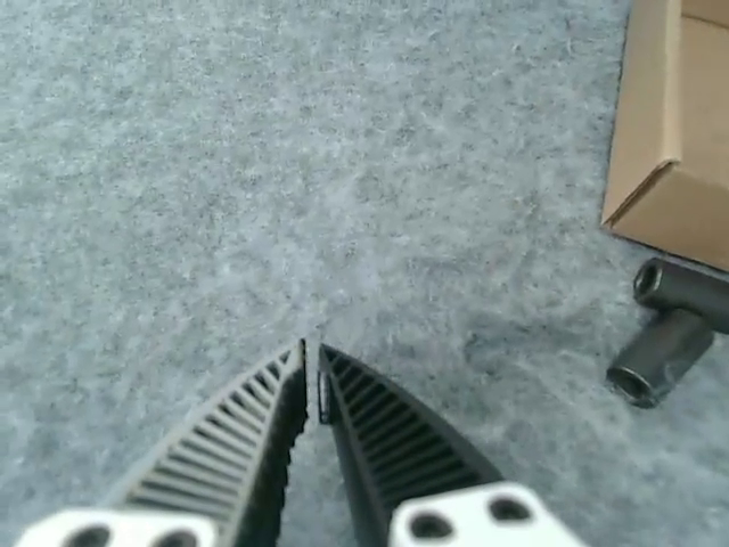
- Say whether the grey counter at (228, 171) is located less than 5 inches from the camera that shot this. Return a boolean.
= False
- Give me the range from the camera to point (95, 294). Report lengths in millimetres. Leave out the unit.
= 185
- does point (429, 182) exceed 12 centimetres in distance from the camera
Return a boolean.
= True
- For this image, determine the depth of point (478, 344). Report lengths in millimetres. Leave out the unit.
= 179
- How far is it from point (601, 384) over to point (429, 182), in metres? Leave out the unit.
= 0.099
